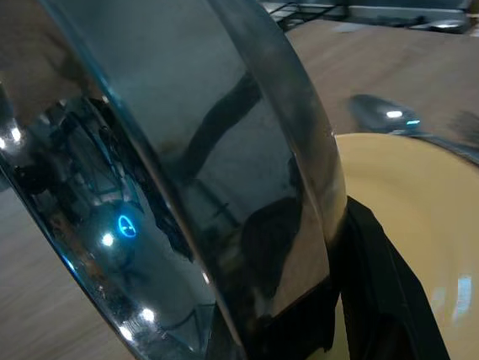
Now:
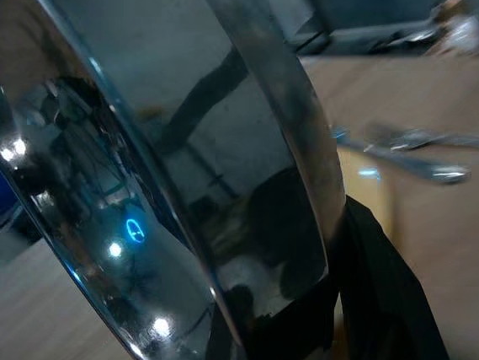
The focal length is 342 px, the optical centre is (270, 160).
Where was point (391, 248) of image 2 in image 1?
on the gripper
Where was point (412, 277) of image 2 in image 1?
on the gripper
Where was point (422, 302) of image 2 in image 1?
on the gripper
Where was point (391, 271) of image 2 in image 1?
on the gripper
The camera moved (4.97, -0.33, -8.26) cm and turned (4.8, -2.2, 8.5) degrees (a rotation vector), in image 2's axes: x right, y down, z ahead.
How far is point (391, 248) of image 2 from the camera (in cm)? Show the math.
Same point in image 1: it moves with the camera, so can't triangulate
Estimated depth ≈ 7.3 cm
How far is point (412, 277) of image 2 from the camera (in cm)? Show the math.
Same point in image 1: it moves with the camera, so can't triangulate
Estimated depth ≈ 6.7 cm
